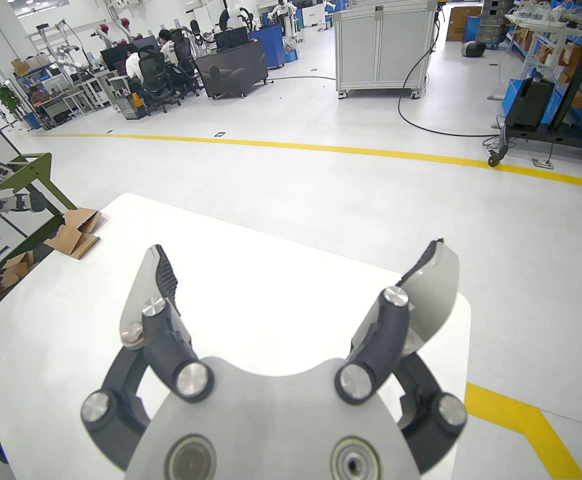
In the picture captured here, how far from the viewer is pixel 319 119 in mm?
2323

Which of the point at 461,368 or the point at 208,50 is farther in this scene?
the point at 208,50

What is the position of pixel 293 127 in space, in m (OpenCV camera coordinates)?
(0.097, -1.089, 2.280)

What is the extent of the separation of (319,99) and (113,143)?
8.041ft

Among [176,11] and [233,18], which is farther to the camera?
[176,11]

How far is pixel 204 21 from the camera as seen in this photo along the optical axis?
8.735 ft

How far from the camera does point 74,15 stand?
9.639ft

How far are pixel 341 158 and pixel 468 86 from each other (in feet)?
7.38

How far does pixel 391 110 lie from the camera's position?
2244mm

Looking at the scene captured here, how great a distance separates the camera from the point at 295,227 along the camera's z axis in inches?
52.65

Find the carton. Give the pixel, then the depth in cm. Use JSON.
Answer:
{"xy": [77, 233], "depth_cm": 59.5}

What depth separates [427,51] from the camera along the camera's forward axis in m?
2.02

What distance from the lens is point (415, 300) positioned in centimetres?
7.7

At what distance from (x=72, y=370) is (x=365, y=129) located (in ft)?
7.78

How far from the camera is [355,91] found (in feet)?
9.04

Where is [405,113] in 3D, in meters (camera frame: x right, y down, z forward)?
(1.247, -1.195, 2.153)

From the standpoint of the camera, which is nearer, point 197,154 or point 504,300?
point 504,300

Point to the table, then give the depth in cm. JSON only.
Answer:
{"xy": [236, 237], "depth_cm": 50.9}

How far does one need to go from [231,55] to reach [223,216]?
1.91 m
